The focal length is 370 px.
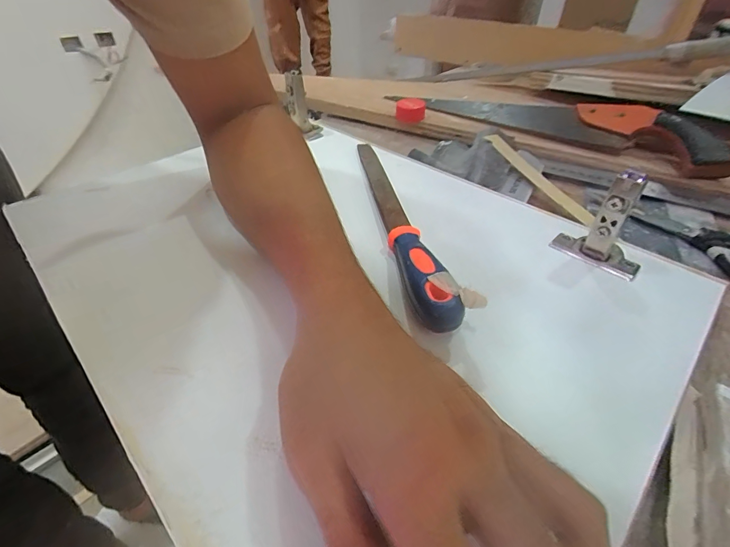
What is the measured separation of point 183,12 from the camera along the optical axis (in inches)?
9.76

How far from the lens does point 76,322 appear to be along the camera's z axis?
243mm

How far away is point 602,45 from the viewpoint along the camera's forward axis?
70.7 cm

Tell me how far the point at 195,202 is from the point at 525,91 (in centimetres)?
53.8

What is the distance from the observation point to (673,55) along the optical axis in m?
0.506

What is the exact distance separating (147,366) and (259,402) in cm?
7.1

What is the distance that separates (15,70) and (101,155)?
0.439 metres

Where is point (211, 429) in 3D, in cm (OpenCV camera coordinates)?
(-7.8, 7.9, 19.0)

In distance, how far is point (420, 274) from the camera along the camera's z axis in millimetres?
238

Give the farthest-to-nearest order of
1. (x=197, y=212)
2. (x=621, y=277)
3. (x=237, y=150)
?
(x=197, y=212), (x=237, y=150), (x=621, y=277)

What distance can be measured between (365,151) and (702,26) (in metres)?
1.910

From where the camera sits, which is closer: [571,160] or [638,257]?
[638,257]

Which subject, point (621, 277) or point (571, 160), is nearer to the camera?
point (621, 277)

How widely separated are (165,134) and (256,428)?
2023mm

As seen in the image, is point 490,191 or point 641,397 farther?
point 490,191

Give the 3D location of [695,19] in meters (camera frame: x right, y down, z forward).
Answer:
(1.367, -1.051, 1.551)

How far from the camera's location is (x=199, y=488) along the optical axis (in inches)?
6.60

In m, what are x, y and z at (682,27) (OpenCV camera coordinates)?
(1.372, -1.065, 1.618)

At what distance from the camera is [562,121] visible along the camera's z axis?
0.473 meters

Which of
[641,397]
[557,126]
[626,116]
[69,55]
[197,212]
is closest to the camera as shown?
[641,397]

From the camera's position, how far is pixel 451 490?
4.97 inches

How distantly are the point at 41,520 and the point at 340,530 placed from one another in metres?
0.703

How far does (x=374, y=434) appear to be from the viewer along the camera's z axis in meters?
0.140
